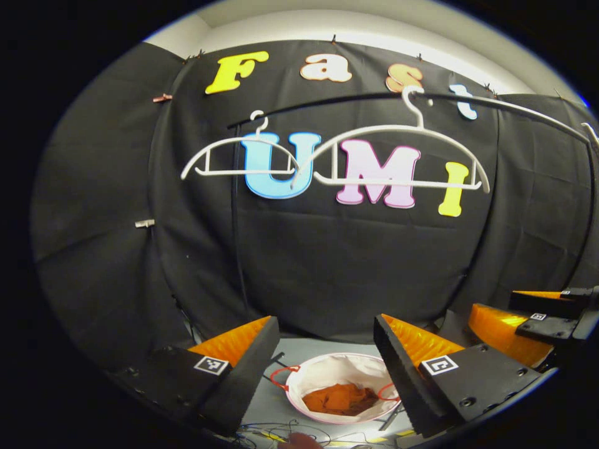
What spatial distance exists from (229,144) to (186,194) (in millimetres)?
325

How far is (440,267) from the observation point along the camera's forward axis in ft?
2.777

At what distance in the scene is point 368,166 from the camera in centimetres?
74.1

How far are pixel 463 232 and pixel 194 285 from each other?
148.1 cm

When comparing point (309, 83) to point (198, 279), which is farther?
point (198, 279)

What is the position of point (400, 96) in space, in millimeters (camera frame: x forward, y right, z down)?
(227, 152, -239)

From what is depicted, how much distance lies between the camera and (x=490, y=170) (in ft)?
2.332

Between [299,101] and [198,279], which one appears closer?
[299,101]

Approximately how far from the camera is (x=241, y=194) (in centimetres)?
79.8

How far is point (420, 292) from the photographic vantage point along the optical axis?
0.896m

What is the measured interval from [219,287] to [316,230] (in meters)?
0.624

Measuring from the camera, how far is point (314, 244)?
83.2 cm

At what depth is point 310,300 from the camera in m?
0.918

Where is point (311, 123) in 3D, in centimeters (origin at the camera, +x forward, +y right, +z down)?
(74.2, 3.5, -48.2)

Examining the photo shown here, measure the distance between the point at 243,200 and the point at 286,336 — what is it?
959 mm

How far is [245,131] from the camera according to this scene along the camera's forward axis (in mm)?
753

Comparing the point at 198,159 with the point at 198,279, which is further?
the point at 198,279

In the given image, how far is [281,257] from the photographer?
859 mm

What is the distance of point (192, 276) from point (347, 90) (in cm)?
129.1

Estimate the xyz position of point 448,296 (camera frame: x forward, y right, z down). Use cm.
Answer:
(91.8, 92.6, 52.5)

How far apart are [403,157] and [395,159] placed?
0.129ft
